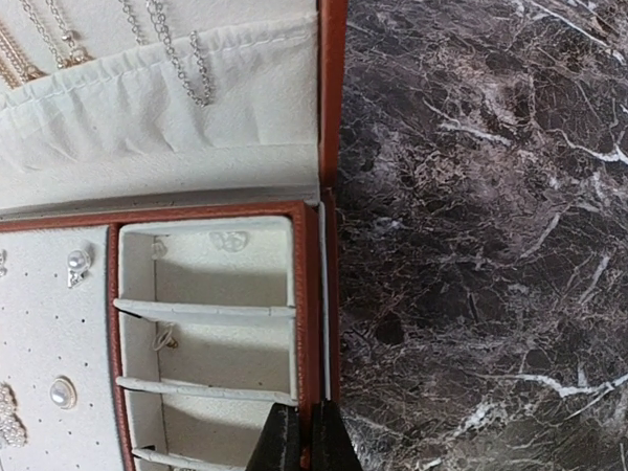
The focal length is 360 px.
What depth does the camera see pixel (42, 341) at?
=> 9.8 cm
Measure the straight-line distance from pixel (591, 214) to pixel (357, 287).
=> 16.8 cm
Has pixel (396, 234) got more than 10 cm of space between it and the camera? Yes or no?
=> Yes
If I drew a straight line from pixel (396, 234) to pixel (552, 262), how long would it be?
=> 10.3 cm
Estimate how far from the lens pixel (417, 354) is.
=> 17.9 cm
